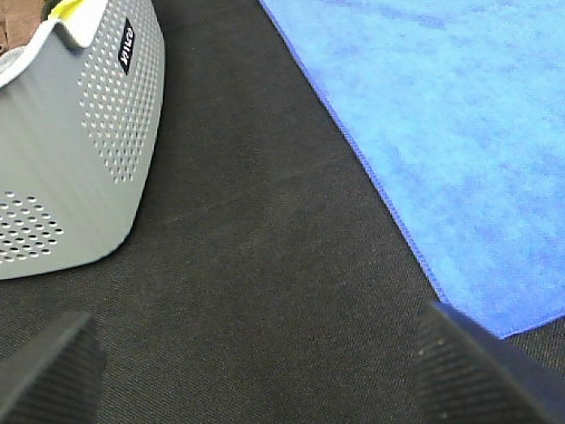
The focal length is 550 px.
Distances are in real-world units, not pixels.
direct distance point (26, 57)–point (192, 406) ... 0.246 m.
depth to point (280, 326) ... 0.396 m.
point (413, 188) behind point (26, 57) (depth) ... 0.131 m.
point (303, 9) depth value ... 0.630 m.
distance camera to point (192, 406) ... 0.370 m.
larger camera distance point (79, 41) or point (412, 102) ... Point (412, 102).
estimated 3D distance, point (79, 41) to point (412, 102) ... 0.294 m.
